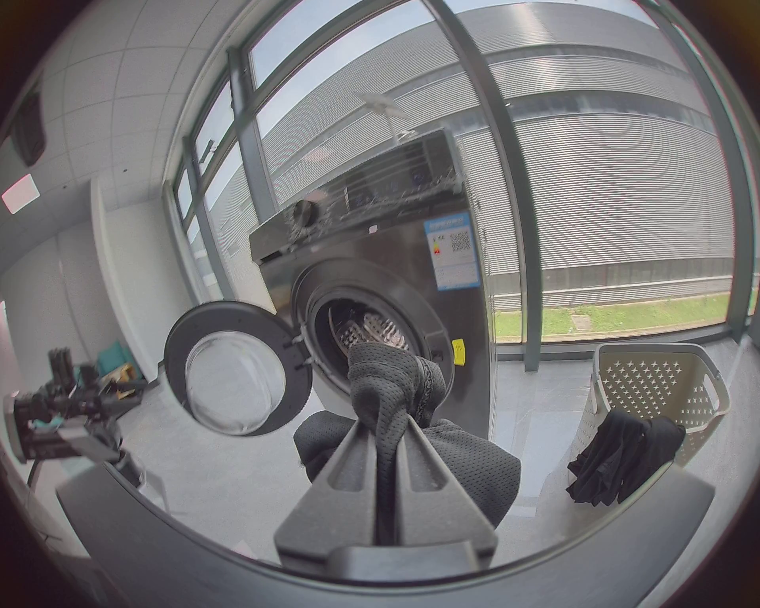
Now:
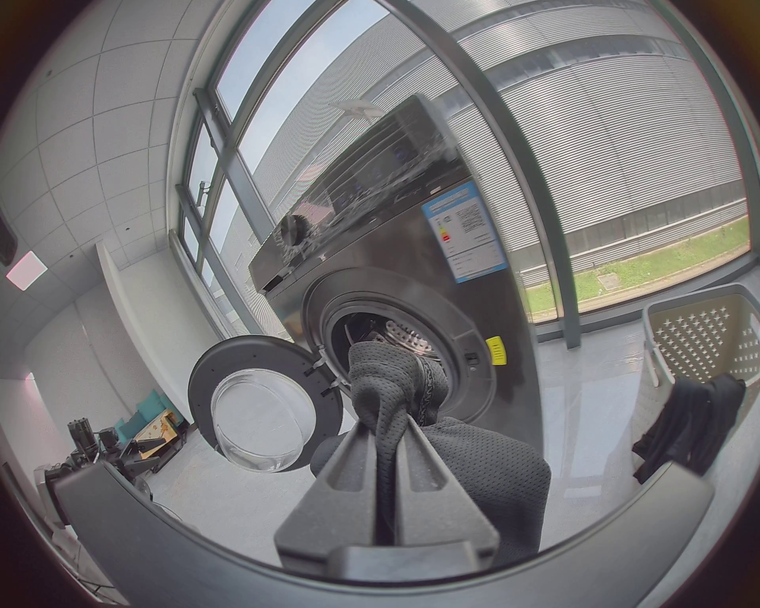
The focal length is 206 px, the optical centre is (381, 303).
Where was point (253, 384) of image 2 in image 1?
[231, 348]
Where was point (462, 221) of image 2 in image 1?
[453, 242]
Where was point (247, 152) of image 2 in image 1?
[263, 121]
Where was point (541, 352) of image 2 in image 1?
[500, 369]
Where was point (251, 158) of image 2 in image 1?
[264, 127]
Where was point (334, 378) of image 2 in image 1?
[308, 355]
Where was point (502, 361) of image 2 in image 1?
[462, 362]
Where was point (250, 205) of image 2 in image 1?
[254, 173]
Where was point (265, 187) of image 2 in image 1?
[270, 157]
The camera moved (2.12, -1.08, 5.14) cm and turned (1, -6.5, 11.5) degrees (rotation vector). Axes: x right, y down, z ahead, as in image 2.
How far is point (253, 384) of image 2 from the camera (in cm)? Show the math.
Match in image 1: (231, 348)
Lens distortion: too large to triangulate
Depth by eye: about 46.5 cm
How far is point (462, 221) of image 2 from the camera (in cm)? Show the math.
Match in image 1: (453, 242)
Lens distortion: small
Without the rotation = (453, 242) rotated by (-1, 6.5, -11.5) degrees = (466, 227)
Parallax in y = 227 - 221 = 6 px, too small to triangulate
Depth by eye: about 22.0 cm
